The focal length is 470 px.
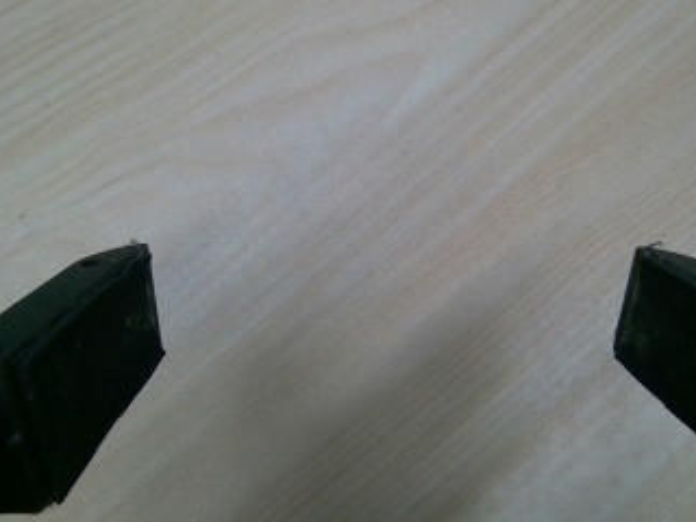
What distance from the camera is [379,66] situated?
0.496 ft

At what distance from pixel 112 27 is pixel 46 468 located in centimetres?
14.3

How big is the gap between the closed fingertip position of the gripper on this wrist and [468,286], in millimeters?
32

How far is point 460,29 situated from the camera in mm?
155

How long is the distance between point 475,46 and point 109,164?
121mm

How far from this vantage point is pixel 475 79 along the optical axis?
15.0 centimetres

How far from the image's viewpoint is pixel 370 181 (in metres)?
0.142

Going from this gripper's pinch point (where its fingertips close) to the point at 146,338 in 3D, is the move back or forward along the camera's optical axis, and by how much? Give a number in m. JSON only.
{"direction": "back", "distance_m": 0.022}

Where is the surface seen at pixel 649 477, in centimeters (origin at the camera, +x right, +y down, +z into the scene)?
(7.9, 5.7, 12.1)

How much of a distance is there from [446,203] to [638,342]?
68mm

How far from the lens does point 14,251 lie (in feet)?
0.446

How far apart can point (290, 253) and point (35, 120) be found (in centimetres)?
9.1

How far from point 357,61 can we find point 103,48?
0.082 m

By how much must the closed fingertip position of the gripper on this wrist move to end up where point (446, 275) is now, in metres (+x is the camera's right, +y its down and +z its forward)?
(0.017, 0.002, 0.023)

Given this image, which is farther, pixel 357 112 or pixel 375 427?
pixel 357 112

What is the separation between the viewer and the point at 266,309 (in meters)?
0.132

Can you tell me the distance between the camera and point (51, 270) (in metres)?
0.135

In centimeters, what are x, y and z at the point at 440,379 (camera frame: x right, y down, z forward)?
(2.5, 3.2, 12.7)

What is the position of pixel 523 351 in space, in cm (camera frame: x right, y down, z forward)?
(4.8, 2.5, 12.9)

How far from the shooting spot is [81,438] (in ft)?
0.232

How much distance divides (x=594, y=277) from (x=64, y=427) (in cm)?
13.1

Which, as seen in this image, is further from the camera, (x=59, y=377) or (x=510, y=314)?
(x=510, y=314)

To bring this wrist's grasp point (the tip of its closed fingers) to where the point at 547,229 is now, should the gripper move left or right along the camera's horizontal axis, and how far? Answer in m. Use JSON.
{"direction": "right", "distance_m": 0.047}

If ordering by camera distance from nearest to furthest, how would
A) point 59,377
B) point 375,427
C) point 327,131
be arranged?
point 59,377 → point 375,427 → point 327,131

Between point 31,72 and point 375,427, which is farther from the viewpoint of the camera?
point 31,72

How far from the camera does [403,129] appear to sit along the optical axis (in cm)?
14.6

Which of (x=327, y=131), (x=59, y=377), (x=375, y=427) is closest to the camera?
(x=59, y=377)
